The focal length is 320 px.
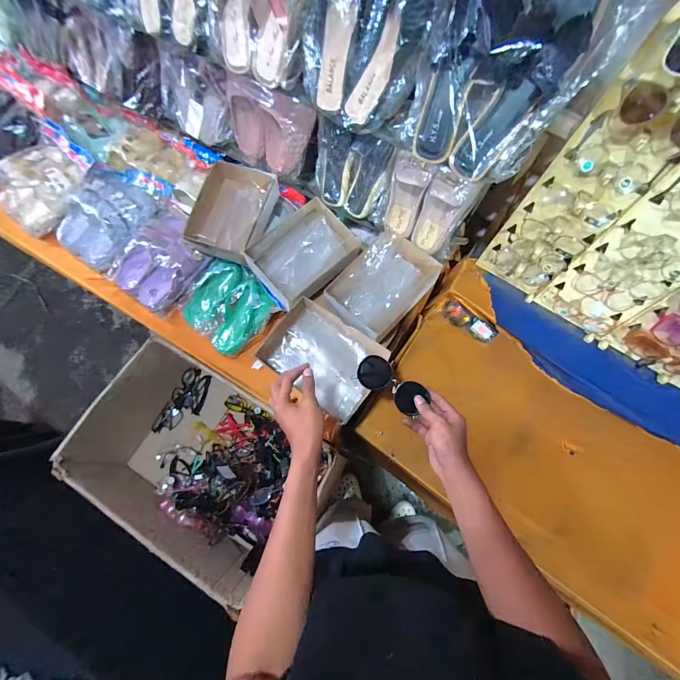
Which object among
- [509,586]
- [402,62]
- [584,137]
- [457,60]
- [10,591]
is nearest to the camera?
[509,586]

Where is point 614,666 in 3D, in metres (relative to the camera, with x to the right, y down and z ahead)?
(0.865, 1.028, 1.007)

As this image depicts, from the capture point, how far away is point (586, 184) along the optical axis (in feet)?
1.898

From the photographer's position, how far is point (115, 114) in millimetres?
958

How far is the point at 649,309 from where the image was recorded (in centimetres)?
65.2

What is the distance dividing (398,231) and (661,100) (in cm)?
44.8

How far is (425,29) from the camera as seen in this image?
0.441 meters

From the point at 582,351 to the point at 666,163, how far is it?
40.3cm

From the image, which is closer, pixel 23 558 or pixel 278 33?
pixel 278 33

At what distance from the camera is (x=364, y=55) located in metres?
0.486

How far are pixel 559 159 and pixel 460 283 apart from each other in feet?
1.005

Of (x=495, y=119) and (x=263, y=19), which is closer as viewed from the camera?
(x=495, y=119)

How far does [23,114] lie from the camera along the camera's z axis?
90.0 centimetres

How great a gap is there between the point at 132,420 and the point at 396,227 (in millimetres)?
1033

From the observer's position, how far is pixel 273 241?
2.373ft

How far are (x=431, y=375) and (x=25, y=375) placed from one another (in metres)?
1.865

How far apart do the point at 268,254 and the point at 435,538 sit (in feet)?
2.420

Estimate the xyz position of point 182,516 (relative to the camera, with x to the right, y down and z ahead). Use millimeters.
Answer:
(-383, 428, 777)

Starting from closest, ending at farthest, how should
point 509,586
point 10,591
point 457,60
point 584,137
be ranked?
1. point 509,586
2. point 457,60
3. point 584,137
4. point 10,591

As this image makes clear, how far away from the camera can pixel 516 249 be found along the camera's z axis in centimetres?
72.0

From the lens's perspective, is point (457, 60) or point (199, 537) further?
point (199, 537)

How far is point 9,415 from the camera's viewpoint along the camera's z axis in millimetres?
1458

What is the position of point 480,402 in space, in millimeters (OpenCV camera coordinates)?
(336, 149, 765)
